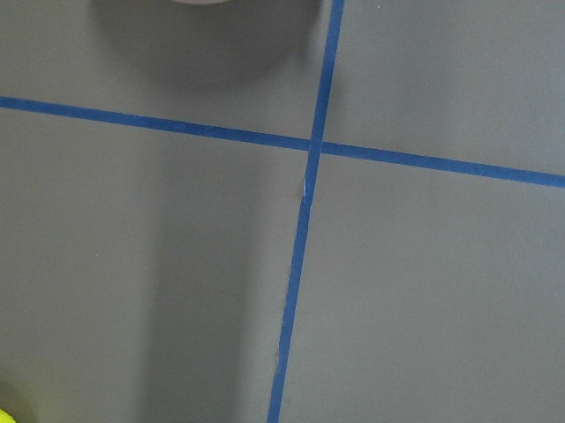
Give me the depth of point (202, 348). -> 36.4cm
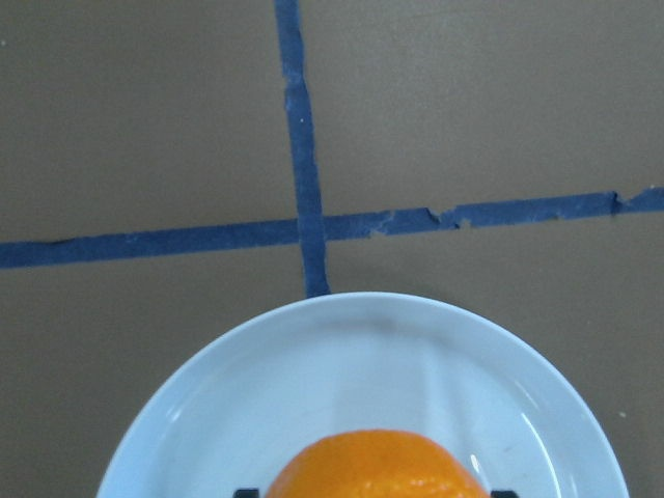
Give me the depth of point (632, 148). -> 19.7cm
